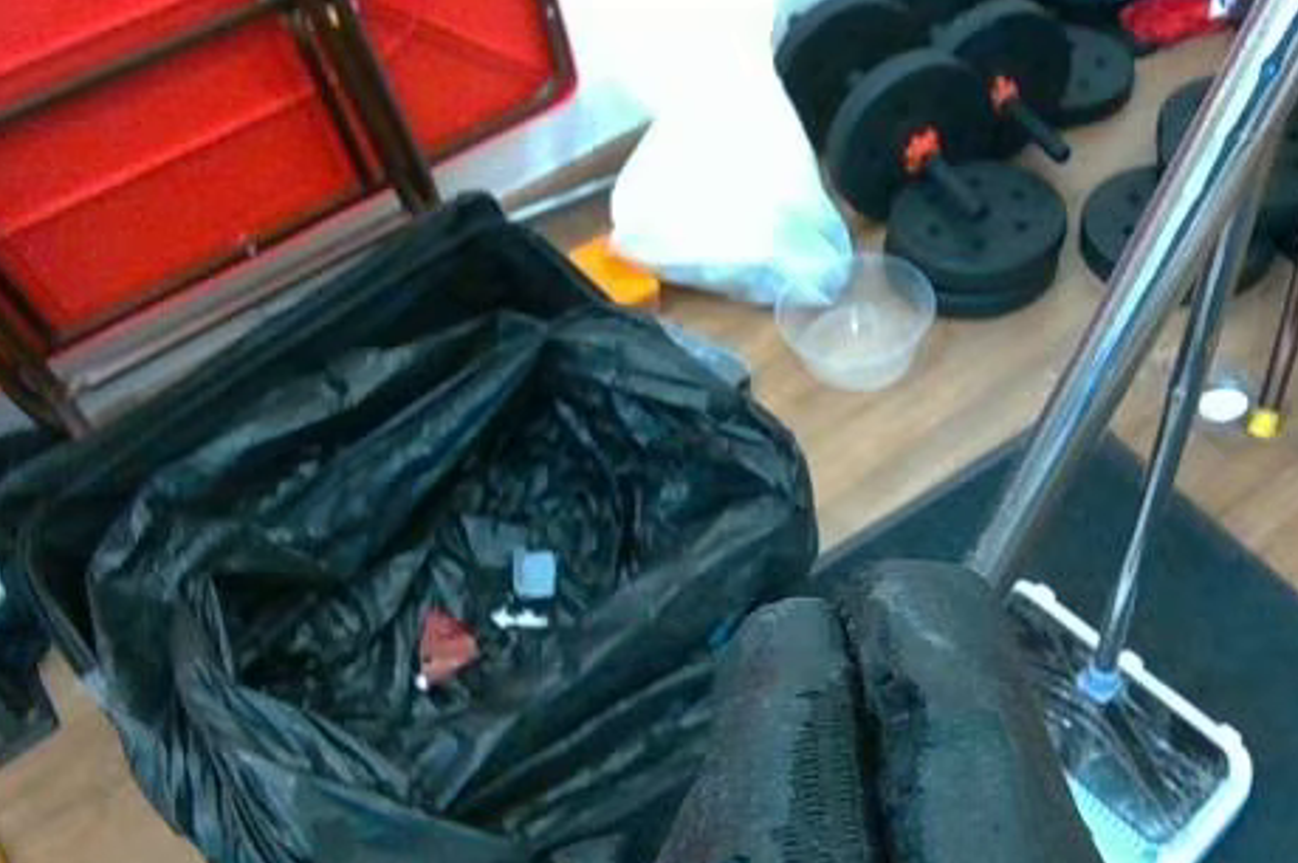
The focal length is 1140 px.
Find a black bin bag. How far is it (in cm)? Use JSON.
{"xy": [244, 557], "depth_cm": 82.0}
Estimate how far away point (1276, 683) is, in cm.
90.1
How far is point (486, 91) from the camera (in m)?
1.124
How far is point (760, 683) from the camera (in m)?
0.082
